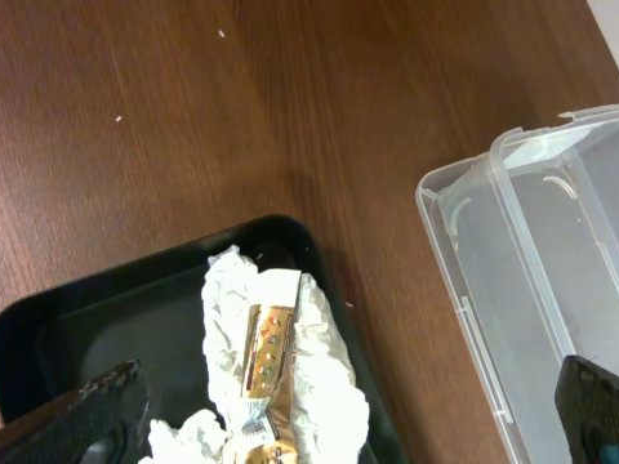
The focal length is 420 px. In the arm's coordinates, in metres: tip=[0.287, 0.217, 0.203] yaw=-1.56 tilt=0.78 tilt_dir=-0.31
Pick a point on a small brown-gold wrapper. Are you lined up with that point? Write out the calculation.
Small brown-gold wrapper: pixel (267, 355)
Spot straight below the gripper: (266, 361)
Error right in the image ≈ 0.000 m
Error up in the image ≈ 0.004 m
Image right, in the arm's axes = (cos(yaw), sin(yaw)) = (cos(-1.56), sin(-1.56)) = (0.011, -1.000)
Image up, in the arm's axes = (-sin(yaw), cos(yaw)) = (1.000, 0.011)
Move = error right × image right + error up × image up = 0.000 × (0.011, -1.000) + 0.004 × (1.000, 0.011) = (0.004, 0.000) m
New position = tip + move = (0.287, 0.217) + (0.004, 0.000) = (0.291, 0.217) m
Length of the move = √(0.004² + 0.000²) = 0.004 m
Lined up (within 0.02 m)? 0.004 < 0.02, so yes
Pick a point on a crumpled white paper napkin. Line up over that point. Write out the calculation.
Crumpled white paper napkin: pixel (324, 375)
Spot straight below the gripper: (266, 361)
Error right in the image ≈ 0.039 m
Error up in the image ≈ -0.008 m
Image right, in the arm's axes = (cos(yaw), sin(yaw)) = (cos(-1.56), sin(-1.56)) = (0.011, -1.000)
Image up, in the arm's axes = (-sin(yaw), cos(yaw)) = (1.000, 0.011)
Move = error right × image right + error up × image up = 0.039 × (0.011, -1.000) + (-0.008) × (1.000, 0.011) = (-0.008, -0.039) m
New position = tip + move = (0.287, 0.217) + (-0.008, -0.039) = (0.279, 0.178) m
Length of the move = √((-0.008)² + (-0.039)²) = 0.040 m
Already lined up (within 0.02 m)? 0.040 ≥ 0.02, so no
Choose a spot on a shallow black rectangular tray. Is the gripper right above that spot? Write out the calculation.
Shallow black rectangular tray: pixel (87, 324)
Spot straight below the gripper: (266, 361)
Error right in the image ≈ -0.110 m
Error up in the image ≈ 0.021 m
Image right, in the arm's axes = (cos(yaw), sin(yaw)) = (cos(-1.56), sin(-1.56)) = (0.011, -1.000)
Image up, in the arm's axes = (-sin(yaw), cos(yaw)) = (1.000, 0.011)
Move = error right × image right + error up × image up = -0.110 × (0.011, -1.000) + 0.021 × (1.000, 0.011) = (0.020, 0.110) m
New position = tip + move = (0.287, 0.217) + (0.020, 0.110) = (0.307, 0.327) m
Length of the move = √(0.020² + 0.110²) = 0.112 m
Lined up (within 0.02 m)? 0.112 ≥ 0.02, so no
